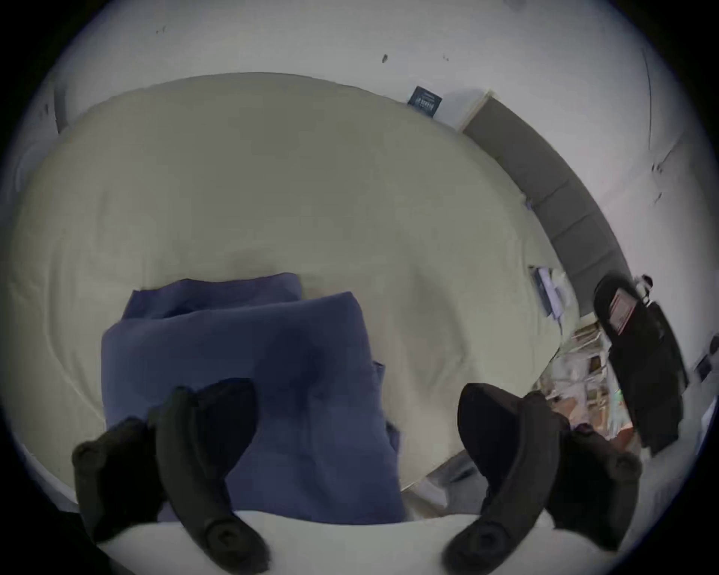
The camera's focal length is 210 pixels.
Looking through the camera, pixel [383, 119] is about 18.2 in away.
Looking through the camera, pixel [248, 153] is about 8.5 in away.
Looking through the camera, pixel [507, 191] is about 24.7 in away.
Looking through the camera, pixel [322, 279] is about 7.5 in away.
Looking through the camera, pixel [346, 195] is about 9.8 in away.
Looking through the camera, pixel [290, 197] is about 8.4 in away.
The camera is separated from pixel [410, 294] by 9.1 in.
